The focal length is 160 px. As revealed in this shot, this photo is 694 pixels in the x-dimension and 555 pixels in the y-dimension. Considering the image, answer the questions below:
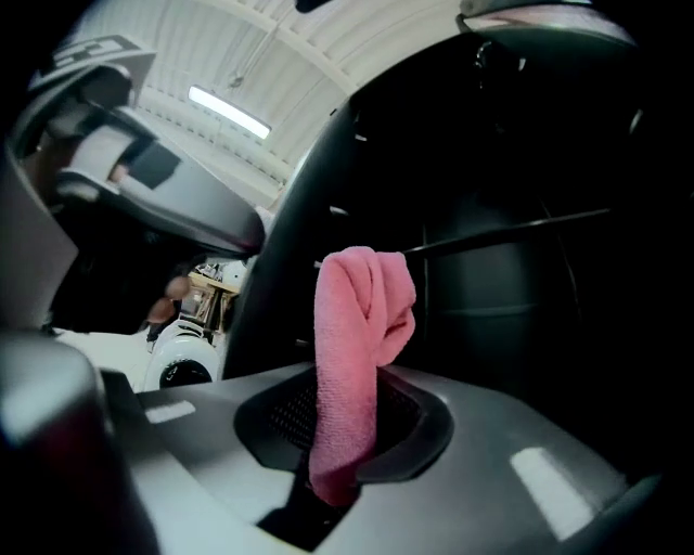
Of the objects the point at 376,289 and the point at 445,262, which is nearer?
the point at 376,289

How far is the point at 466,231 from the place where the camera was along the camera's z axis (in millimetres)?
298

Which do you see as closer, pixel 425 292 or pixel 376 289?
pixel 376 289

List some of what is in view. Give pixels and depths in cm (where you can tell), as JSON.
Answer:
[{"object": "cloth", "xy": [357, 348], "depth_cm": 7.6}, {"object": "fridge shelf", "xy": [510, 234]}]

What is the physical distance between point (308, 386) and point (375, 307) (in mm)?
56

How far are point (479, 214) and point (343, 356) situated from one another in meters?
0.404

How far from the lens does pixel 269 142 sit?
6.193 feet

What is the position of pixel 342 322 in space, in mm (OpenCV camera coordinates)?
(-3, 21, 79)

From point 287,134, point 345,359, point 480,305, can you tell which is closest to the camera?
point 345,359

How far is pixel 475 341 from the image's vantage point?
0.224 metres

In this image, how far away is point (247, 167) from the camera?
85.58 inches

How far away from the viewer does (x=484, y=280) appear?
24.8 cm

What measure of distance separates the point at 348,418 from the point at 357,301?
0.061m

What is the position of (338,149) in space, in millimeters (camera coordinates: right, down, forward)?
(-12, -182, 191)

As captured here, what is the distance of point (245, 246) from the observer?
0.079 meters

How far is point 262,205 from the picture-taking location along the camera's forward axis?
2636 millimetres

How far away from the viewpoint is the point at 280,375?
2.65 inches

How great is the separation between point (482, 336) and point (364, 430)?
0.264m
